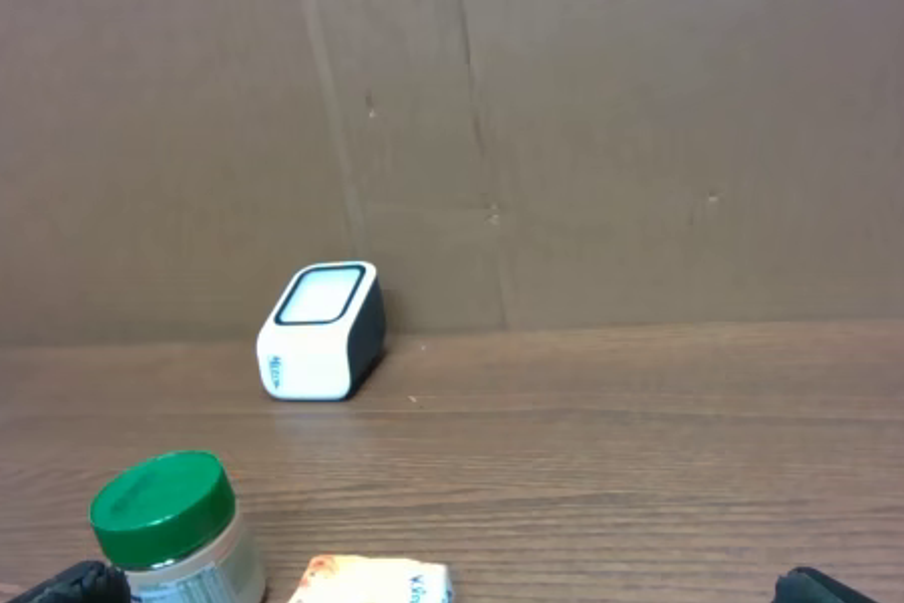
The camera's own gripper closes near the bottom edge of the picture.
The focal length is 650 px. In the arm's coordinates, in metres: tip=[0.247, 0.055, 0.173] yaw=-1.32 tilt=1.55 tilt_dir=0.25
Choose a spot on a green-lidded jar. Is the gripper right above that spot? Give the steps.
Green-lidded jar: pixel (171, 531)
Spot straight below the gripper: below the image
Gap right in the image ≈ -0.156 m
Gap up in the image ≈ 0.169 m
Image right, in the arm's axes = (cos(yaw), sin(yaw)) = (cos(-1.32), sin(-1.32)) = (0.248, -0.969)
Image up, in the arm's axes = (-sin(yaw), cos(yaw)) = (0.969, 0.248)
Move = gap right × image right + gap up × image up = -0.156 × (0.248, -0.969) + 0.169 × (0.969, 0.248) = (0.125, 0.193) m
Target = tip + move = (0.247, 0.055) + (0.125, 0.193) = (0.372, 0.248) m
Length of the move = √(0.125² + 0.193²) = 0.230 m
Lined up (within 0.02 m)? 0.230 ≥ 0.02, so no
